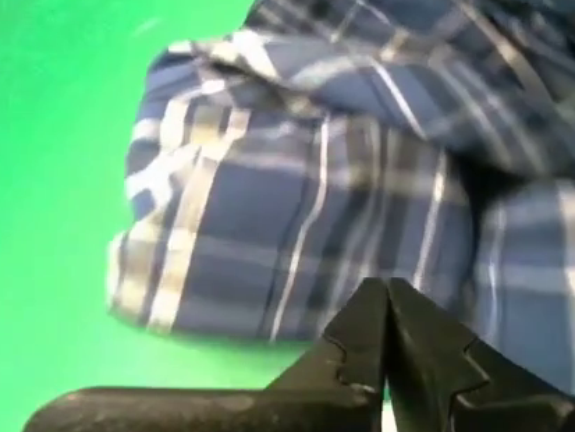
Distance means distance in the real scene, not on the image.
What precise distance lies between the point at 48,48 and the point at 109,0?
0.035 m

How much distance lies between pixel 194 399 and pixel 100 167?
16.2 centimetres

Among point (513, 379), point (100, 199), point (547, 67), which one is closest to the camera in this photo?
point (513, 379)

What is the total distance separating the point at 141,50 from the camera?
7.86 inches

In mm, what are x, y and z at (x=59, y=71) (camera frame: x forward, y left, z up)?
(201, 97, 61)

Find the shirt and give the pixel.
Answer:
(295, 216)

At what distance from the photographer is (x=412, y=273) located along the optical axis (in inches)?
5.28

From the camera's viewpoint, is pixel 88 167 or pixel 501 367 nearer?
pixel 501 367

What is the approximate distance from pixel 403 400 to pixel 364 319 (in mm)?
17

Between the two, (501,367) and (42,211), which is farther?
(42,211)

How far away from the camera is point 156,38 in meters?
0.201

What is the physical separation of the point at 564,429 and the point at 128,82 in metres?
0.197

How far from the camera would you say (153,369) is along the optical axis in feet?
0.495

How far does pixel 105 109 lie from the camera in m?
0.191

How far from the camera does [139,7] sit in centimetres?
20.9

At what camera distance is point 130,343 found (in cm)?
15.5

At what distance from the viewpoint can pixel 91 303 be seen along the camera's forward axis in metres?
0.162

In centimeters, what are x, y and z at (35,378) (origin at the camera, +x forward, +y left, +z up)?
(15.5, 8.3, -5.4)
